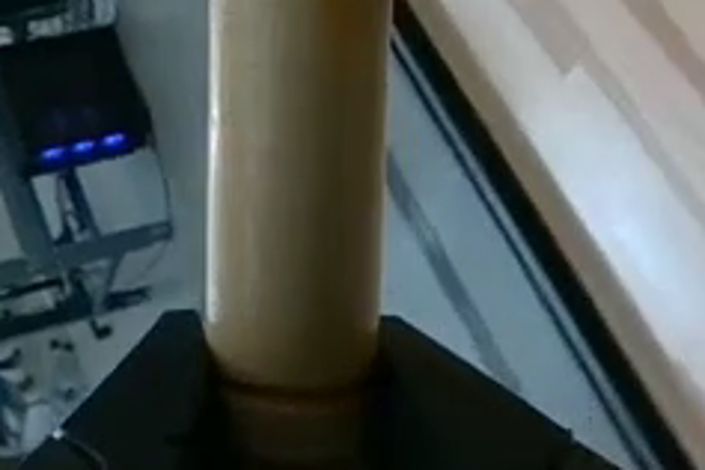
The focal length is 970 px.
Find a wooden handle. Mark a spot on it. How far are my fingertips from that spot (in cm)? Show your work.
Where the fingertips would meet: pixel (306, 367), depth: about 11.0 cm
Wooden handle: pixel (301, 102), depth: about 8.2 cm
Forward = object depth - fingertip depth = 8.2 - 11.0 = -2.8 cm
Right of the fingertips: about -0.3 cm
Down from the fingertips: about -2.7 cm
Total distance = sqrt(forward^2 + right^2 + down^2) = sqrt((-2.8)^2 + (-0.3)^2 + (-2.7)^2) = 3.9 cm
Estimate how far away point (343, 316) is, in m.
0.085
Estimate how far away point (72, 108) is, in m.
3.556
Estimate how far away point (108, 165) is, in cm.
389.1
